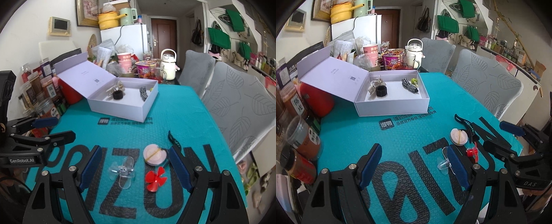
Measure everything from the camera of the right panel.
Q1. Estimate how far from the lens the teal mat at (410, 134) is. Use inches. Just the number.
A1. 11

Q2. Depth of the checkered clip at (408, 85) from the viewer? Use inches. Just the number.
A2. 16

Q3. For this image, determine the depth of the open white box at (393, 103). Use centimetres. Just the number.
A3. 29

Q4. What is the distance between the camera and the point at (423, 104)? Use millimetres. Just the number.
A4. 313

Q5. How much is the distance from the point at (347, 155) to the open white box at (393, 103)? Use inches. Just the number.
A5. 7

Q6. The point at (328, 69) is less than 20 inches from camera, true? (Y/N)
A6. Y

